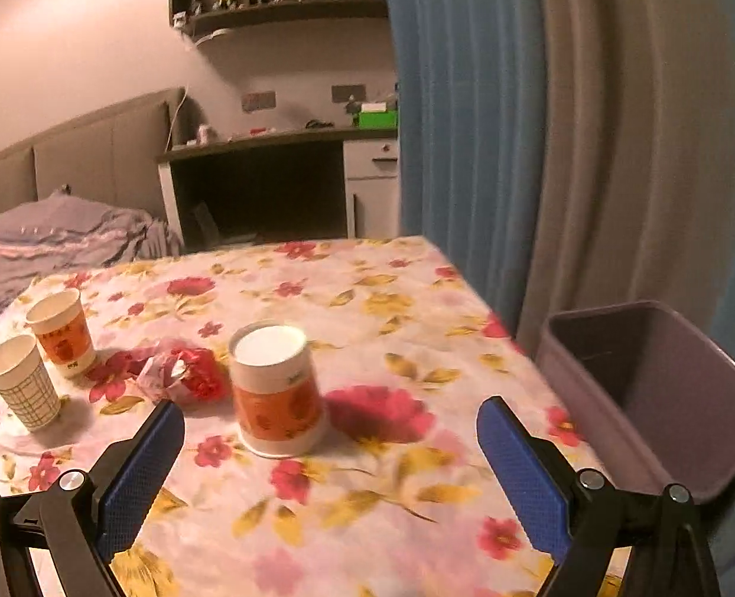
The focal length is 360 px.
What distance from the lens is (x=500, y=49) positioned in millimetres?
482

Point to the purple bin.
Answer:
[651, 392]

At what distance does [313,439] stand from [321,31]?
188.9 centimetres

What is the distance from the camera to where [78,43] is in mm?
1137

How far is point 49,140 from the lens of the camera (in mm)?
1229

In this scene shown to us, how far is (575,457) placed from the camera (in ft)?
0.730

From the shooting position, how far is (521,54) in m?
0.414

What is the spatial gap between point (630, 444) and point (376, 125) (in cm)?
157.6

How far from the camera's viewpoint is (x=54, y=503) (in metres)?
0.047

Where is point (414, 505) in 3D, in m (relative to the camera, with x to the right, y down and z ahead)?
(0.032, 0.129, 0.202)

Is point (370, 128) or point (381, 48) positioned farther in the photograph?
point (381, 48)

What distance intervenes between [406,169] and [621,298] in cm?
93.6

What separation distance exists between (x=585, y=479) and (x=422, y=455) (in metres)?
0.183

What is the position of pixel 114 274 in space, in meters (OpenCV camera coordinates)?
(-0.443, -0.046, 0.534)

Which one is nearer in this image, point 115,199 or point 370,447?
point 370,447

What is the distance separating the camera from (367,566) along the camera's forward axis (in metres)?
0.164

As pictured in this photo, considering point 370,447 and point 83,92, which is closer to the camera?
point 370,447

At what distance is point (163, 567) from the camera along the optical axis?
14.7 cm
